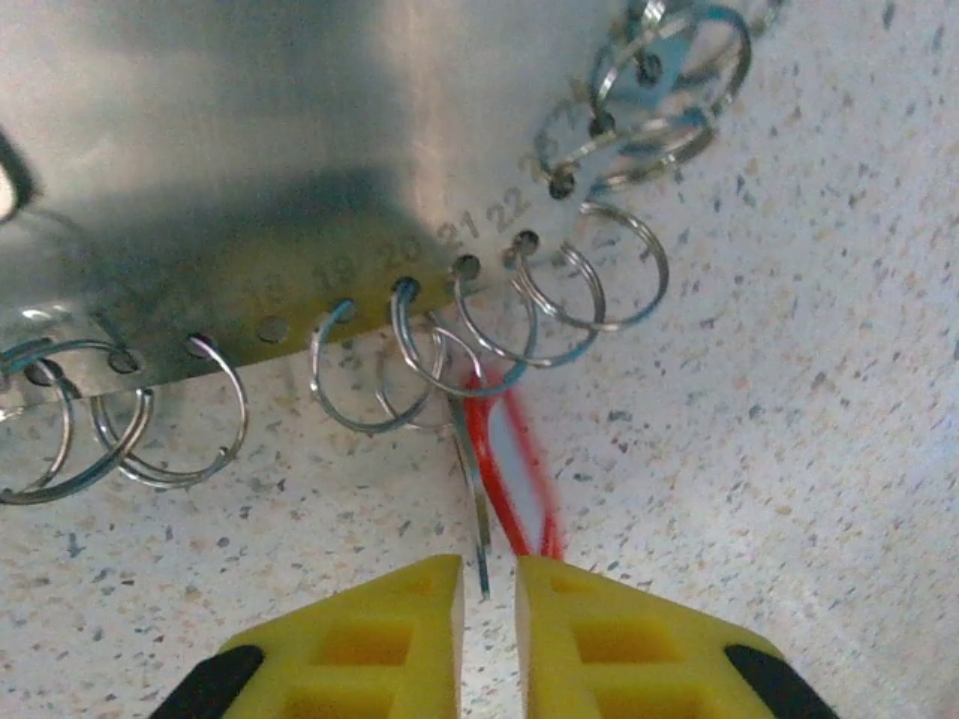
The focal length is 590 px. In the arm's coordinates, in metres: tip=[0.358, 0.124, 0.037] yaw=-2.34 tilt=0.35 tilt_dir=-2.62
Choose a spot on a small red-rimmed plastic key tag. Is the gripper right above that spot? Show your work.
Small red-rimmed plastic key tag: at (525, 498)
Going straight down, the gripper lands at: (445, 479)
Error right in the image ~ 0.017 m
Error up in the image ~ -0.010 m
Image right, in the arm's axes = (cos(yaw), sin(yaw)) = (cos(-2.34), sin(-2.34)) = (-0.696, -0.718)
Image up, in the arm's axes = (-sin(yaw), cos(yaw)) = (0.718, -0.696)
Move = error right * image right + error up * image up = 0.017 * (-0.696, -0.718) + (-0.010) * (0.718, -0.696) = (-0.019, -0.005) m
Goal = tip + move = (0.358, 0.124) + (-0.019, -0.005) = (0.339, 0.119) m
Distance to move = sqrt((-0.019)**2 + (-0.005)**2) = 0.01965 m
Lined up (within 0.02 m)? 0.01965 < 0.02, so yes
